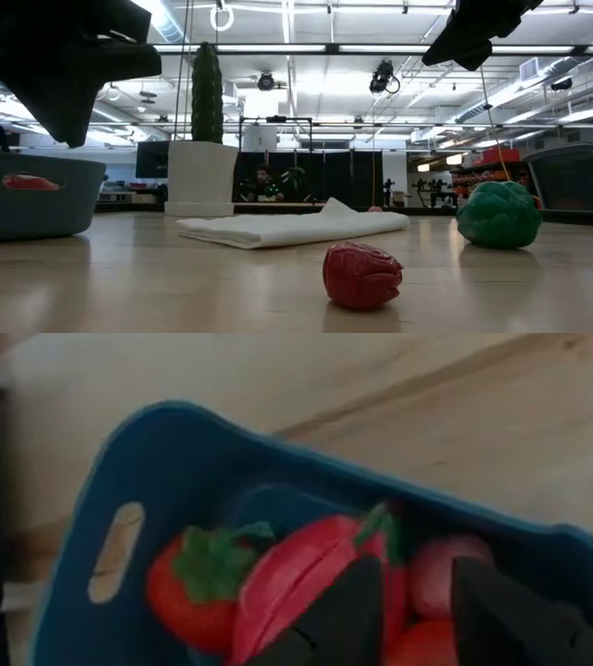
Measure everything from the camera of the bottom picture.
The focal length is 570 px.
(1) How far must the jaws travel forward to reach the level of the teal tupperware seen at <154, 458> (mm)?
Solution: Approx. 75 mm.
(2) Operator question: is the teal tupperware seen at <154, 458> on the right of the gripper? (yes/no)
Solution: no
